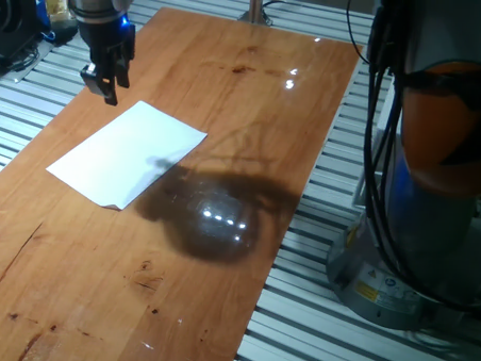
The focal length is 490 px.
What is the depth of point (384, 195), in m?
0.687
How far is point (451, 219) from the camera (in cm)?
64.6
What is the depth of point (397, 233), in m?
0.666
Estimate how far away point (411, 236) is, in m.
0.656
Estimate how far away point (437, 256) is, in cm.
65.5
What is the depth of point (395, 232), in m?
0.668
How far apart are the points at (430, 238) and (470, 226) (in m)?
0.055
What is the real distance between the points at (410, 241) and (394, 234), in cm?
2.1
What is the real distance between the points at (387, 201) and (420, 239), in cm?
6.5
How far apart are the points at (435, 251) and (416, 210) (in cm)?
6.0
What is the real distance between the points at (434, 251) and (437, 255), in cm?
0.7
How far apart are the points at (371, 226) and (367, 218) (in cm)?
1.3
